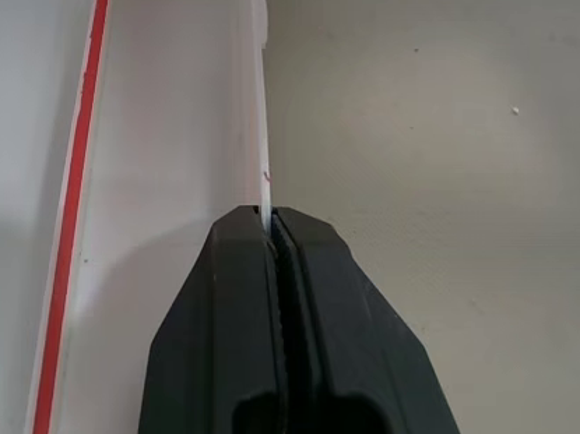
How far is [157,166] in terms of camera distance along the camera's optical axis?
0.401 ft

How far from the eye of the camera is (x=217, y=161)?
0.126 m

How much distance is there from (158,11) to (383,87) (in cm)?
6.3

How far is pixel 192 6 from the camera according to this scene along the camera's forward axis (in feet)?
0.477

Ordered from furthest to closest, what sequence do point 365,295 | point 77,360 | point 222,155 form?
point 222,155 → point 77,360 → point 365,295

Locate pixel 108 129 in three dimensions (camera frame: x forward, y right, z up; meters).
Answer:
(0.124, -0.043, 0.021)

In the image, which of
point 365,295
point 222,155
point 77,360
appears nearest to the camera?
point 365,295

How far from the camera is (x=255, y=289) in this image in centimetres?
7.0

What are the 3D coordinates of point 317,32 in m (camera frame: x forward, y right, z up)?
(0.135, 0.007, 0.045)

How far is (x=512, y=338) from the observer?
0.365 ft

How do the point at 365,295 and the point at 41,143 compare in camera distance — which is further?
the point at 41,143

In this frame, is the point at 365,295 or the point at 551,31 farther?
the point at 551,31

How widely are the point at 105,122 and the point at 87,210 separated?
23mm

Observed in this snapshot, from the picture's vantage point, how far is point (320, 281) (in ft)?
0.242

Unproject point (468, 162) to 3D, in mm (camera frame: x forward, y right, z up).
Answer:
(128, 40, 12)

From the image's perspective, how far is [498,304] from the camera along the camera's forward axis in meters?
0.114

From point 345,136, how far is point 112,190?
53 mm

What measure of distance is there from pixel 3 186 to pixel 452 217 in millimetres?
97

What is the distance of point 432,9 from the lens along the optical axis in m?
0.148

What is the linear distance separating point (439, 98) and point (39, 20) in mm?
102

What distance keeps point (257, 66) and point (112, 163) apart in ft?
0.133

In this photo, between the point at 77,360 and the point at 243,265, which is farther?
the point at 77,360

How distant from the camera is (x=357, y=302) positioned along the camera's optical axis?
7.2 cm
